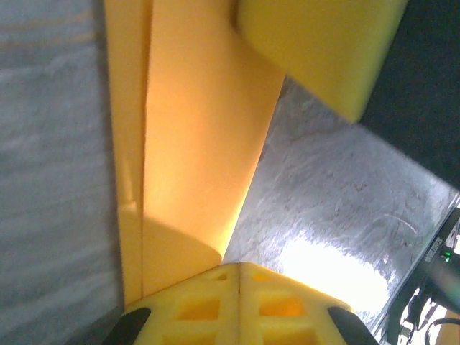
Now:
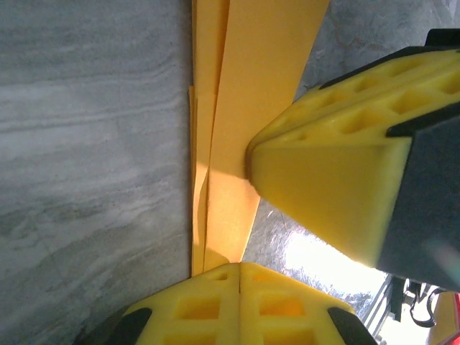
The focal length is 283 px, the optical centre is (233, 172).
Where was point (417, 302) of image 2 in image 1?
[415, 334]
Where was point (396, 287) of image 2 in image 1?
[393, 315]
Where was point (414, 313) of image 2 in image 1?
[411, 344]
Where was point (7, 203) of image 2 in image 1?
out of view
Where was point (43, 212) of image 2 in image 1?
out of view
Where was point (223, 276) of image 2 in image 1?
on the gripper
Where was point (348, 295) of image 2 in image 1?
hidden
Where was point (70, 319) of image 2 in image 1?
out of view
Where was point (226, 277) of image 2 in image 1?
on the gripper
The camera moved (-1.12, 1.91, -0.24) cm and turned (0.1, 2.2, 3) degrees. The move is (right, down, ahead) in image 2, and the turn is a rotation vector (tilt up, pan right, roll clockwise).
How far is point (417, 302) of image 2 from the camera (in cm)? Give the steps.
Same point in image 1: (415, 334)
Lens distortion: small
Corrected for the turn = (415, 334) rotated by (-0.1, -2.2, -3) degrees = (408, 322)
Shift in y = 322 - 302 = 20 px
Pixels from centre = 322 - 172 = 150 px
Depth = (focal length * move down - pixels from centre * move ahead) / shift = (283 * 1.91 - 150 * (-0.24)) / 20 = (540.53 - (-36)) / 20 = 576.53 / 20 = 28.8 cm
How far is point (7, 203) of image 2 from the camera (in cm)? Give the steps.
Same point in image 1: out of view, so can't triangulate
Estimated depth ~ 4.8 cm
